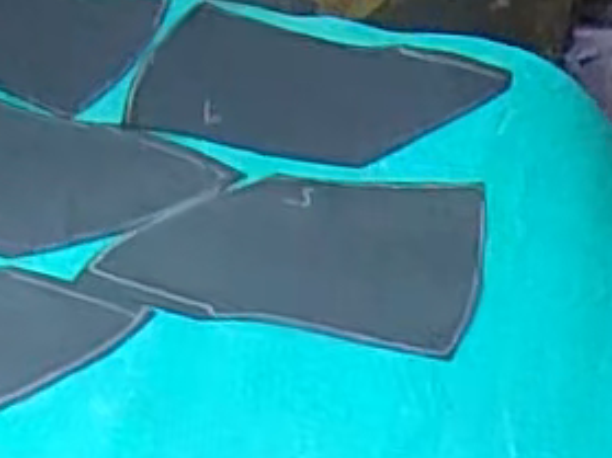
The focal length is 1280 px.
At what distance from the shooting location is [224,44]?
66.6 centimetres

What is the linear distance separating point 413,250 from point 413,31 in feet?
0.487

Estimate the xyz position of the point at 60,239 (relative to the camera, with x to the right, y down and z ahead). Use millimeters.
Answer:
(-106, 4, 567)

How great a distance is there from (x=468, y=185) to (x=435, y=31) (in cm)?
11.1

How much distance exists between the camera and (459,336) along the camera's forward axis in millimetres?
515

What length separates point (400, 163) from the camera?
1.903 ft

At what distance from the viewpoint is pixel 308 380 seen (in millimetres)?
507

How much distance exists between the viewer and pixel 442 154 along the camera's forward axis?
1.892 feet

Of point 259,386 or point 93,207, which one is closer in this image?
point 259,386

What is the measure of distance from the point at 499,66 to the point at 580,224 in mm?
97

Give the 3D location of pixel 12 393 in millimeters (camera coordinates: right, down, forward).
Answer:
(-112, 63, 508)

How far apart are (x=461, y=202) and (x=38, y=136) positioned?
8.07 inches

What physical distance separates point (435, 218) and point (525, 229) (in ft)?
0.129

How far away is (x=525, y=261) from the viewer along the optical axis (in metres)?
0.542

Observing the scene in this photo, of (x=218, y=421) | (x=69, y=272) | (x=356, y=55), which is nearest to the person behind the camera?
(x=218, y=421)

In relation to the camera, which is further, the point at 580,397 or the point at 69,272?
the point at 69,272

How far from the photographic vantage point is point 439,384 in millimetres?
503

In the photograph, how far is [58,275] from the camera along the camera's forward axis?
551 millimetres

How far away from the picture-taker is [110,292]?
54.3 cm

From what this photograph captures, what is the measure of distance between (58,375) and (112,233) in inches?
3.04

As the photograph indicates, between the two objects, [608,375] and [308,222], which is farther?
[308,222]

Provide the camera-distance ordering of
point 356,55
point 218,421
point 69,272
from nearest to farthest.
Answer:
point 218,421 < point 69,272 < point 356,55

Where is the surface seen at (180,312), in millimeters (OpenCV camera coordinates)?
(-51, 34, 538)
